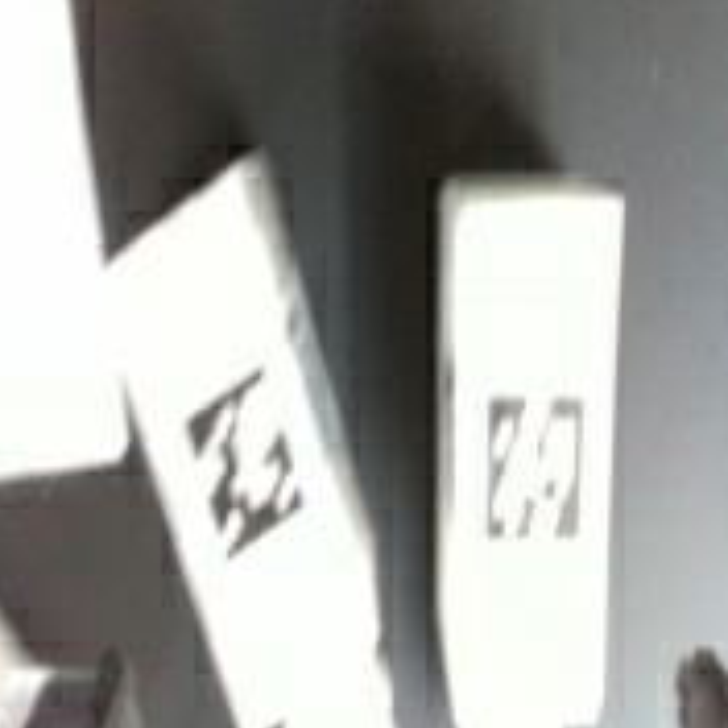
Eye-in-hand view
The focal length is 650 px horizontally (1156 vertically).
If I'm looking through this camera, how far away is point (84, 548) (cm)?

17.0

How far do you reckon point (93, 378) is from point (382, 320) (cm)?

7.3

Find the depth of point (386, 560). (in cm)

17.2

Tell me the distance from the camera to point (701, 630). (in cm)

17.8

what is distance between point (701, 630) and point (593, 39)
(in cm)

9.5

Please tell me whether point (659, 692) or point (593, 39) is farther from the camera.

point (659, 692)

